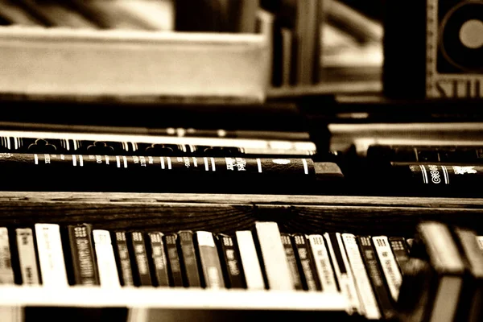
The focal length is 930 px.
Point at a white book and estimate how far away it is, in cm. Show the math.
Position in the image: (361, 277)
Endpoints: (346, 233), (374, 319)
Apparent size = sqrt((374 - 346)**2 + (319 - 233)**2) = 90 px
True size ~ 16.5 cm
Distance = focal length * true size / apparent size = 930 * 16.5 / 90 = 170.5 cm
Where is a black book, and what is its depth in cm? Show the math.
Position in the image: (188, 259)
Endpoints: (183, 230), (193, 286)
Apparent size = sqrt((193 - 183)**2 + (286 - 230)**2) = 57 px
True size ~ 10.2 cm
Distance = focal length * true size / apparent size = 930 * 10.2 / 57 = 166.4 cm
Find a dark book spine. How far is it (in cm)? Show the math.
Position in the image: (83, 254)
Endpoints: (78, 224), (88, 284)
Apparent size = sqrt((88 - 78)**2 + (284 - 224)**2) = 61 px
True size ~ 10.7 cm
Distance = focal length * true size / apparent size = 930 * 10.7 / 61 = 163.1 cm
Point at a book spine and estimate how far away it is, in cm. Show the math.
Position in the image: (342, 271)
Endpoints: (329, 233), (355, 312)
Apparent size = sqrt((355 - 329)**2 + (312 - 233)**2) = 83 px
True size ~ 15.4 cm
Distance = focal length * true size / apparent size = 930 * 15.4 / 83 = 172.6 cm
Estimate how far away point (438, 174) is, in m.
1.833
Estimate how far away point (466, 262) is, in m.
1.418
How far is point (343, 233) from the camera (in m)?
1.775
